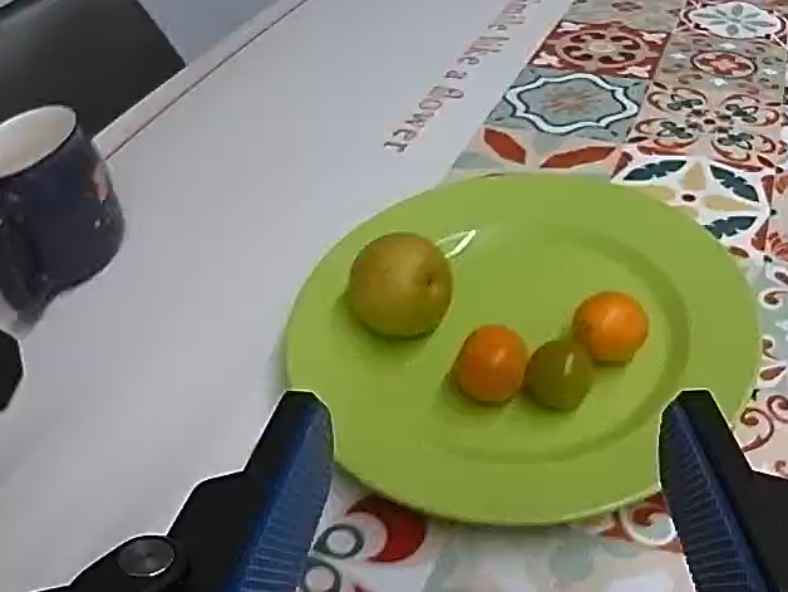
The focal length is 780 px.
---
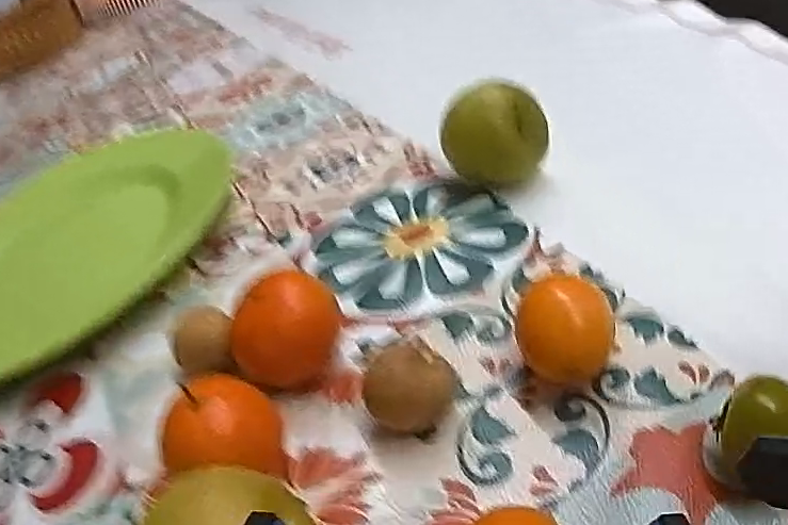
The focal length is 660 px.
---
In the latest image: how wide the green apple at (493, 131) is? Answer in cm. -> I'd estimate 4.9 centimeters.
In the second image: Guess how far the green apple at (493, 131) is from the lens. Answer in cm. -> Roughly 26.8 centimeters from the viewpoint.
